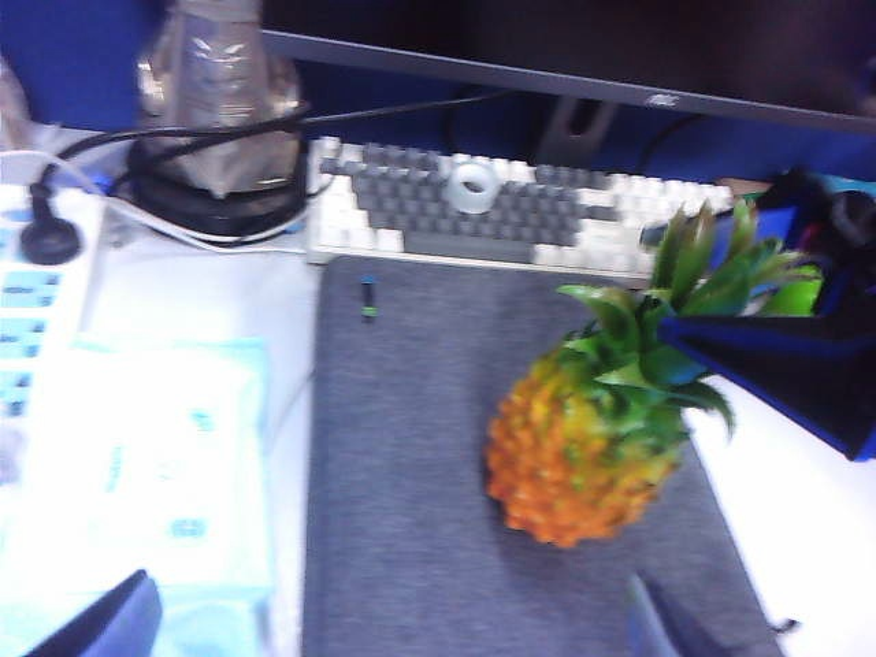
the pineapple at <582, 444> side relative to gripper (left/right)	Right
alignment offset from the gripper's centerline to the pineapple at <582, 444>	7.3 cm to the right, 12.0 cm down
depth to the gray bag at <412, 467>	38.7 cm
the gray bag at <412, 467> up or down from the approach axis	Down
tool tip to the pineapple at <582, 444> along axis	17.9 cm
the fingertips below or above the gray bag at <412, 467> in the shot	Below
